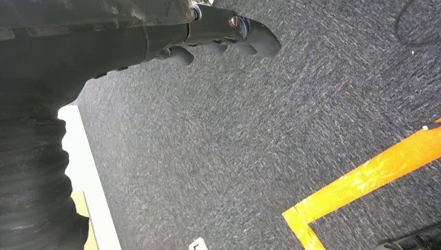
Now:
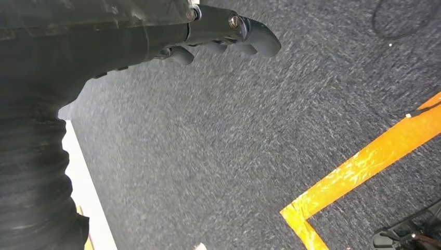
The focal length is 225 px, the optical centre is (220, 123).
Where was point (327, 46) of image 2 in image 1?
[344, 49]
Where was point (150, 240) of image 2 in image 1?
[150, 229]
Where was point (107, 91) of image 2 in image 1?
[115, 79]
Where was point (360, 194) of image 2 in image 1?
[366, 203]
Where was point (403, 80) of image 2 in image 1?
[423, 90]
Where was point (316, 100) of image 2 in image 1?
[329, 104]
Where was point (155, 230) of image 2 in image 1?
[155, 221]
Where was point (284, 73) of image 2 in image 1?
[297, 74]
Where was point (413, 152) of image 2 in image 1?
[427, 166]
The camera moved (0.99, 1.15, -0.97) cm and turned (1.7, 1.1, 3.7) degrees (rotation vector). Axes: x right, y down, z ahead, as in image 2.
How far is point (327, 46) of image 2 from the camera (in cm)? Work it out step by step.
Same point in image 1: (344, 49)
Lens distortion: small
Corrected for the turn = (344, 49) rotated by (-1.7, -1.1, -3.7) degrees = (333, 50)
Shift in x = 333 - 327 = 6 px, too small to triangulate
Depth: about 53.5 cm
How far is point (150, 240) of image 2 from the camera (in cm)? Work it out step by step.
Same point in image 1: (150, 229)
Lens distortion: small
Corrected for the turn = (150, 229) rotated by (-1.7, -1.1, -3.7) degrees = (152, 242)
Shift in x = 152 - 150 = 2 px, too small to triangulate
Depth: about 116.7 cm
